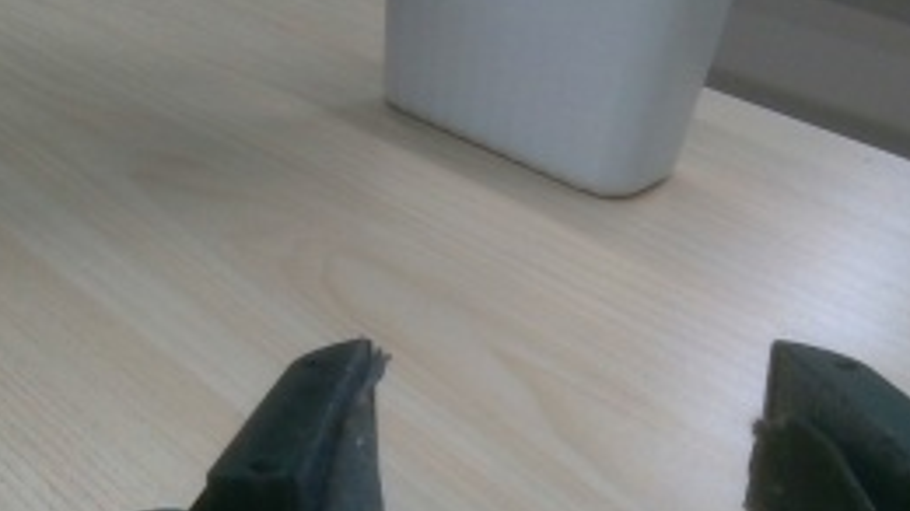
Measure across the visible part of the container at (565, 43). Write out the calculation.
Real size ≈ 14.5 cm
Opposite edges: (386, 59), (712, 59)
Size in the image = 712 - 386 = 326 px
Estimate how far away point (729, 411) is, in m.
0.223
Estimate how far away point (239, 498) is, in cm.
6.7
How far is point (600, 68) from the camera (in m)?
0.293
